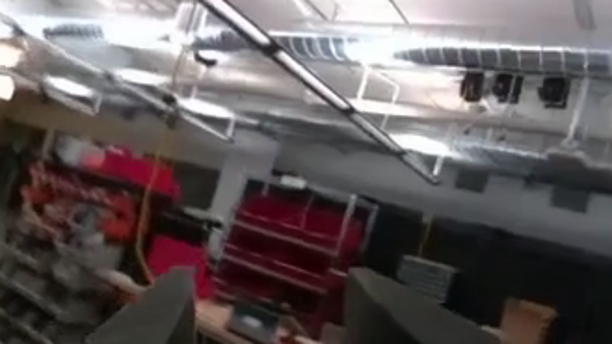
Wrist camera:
What's the z-distance of the surface at (x=406, y=196) from the camera? I'd estimate 4.95 m.
The surface at (x=421, y=170) is how far from the camera? Roughly 5.01 m from the viewpoint.
what is distance of the surface at (x=15, y=73) to the camera Around 5.03 m.
In this picture, how far from the camera is the surface at (x=525, y=307)? Approximately 4.17 m.
How far off is the surface at (x=67, y=309) from whoever took this picture? Its depth is about 3.04 m.
I want to know how far the surface at (x=415, y=49) is from the camera. 3.83 m, roughly.
In this picture, how far from the camera is the surface at (x=153, y=270)? 3.06 m or so.
